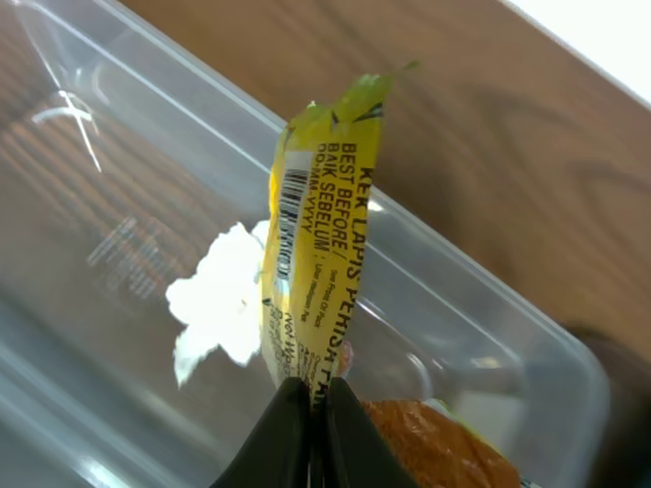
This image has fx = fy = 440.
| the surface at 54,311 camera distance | 0.22 m |
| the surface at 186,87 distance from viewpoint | 0.19 m |
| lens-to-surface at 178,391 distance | 0.22 m |
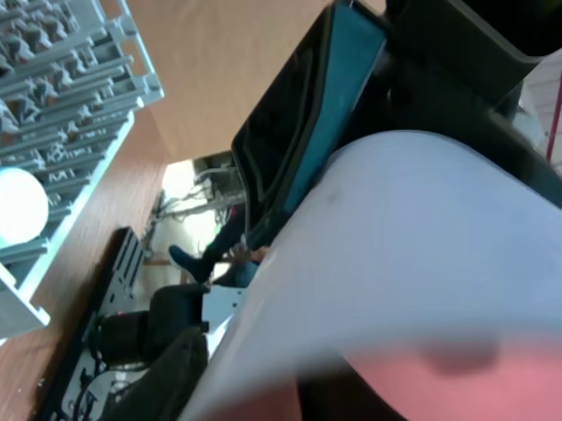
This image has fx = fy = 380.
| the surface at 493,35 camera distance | 0.12 m |
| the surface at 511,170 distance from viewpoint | 0.14 m |
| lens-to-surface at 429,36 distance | 0.13 m |
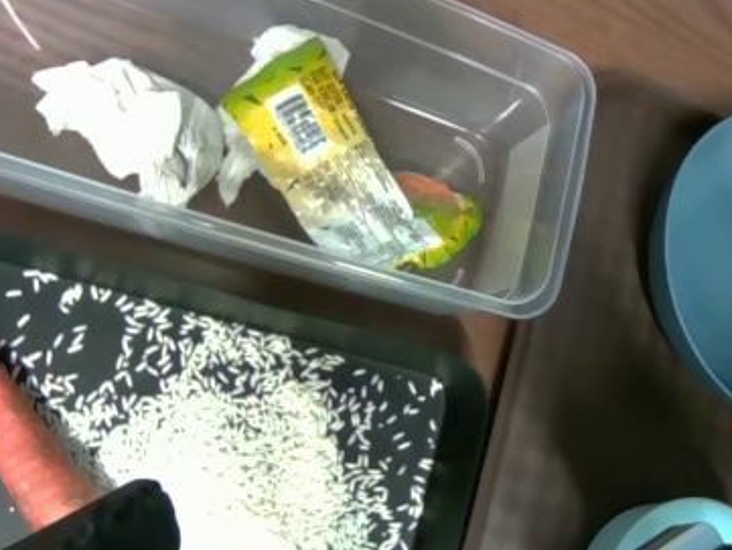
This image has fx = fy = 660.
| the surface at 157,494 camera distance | 0.10 m |
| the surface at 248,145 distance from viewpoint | 0.33 m |
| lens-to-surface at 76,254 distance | 0.34 m |
